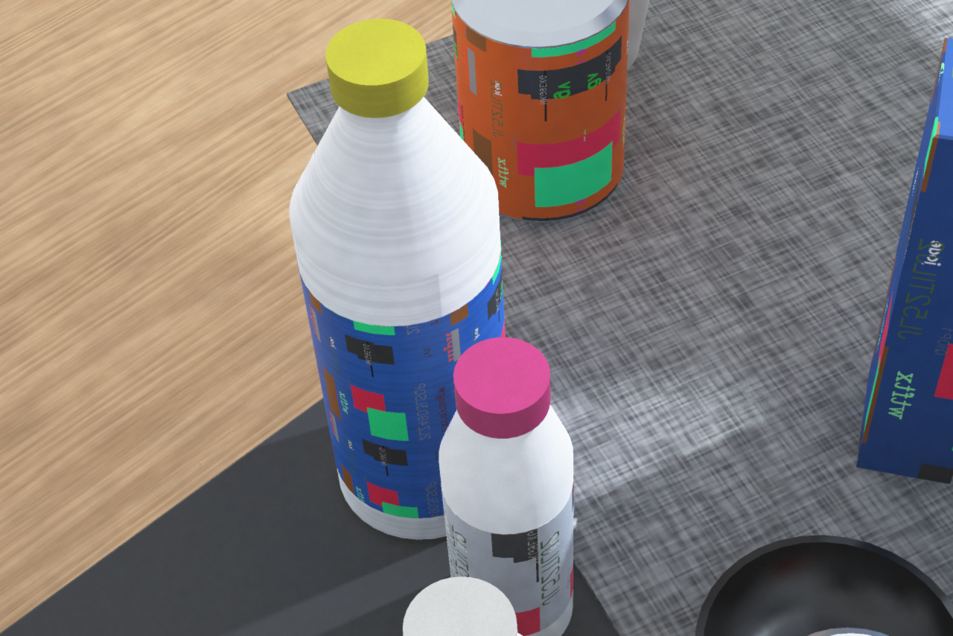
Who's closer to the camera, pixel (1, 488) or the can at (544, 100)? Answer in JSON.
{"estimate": "can at (544, 100)"}
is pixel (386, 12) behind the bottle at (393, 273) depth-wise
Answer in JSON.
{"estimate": true}
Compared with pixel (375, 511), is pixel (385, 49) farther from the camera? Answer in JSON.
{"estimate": false}
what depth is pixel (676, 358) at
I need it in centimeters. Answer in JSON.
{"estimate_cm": 68.5}
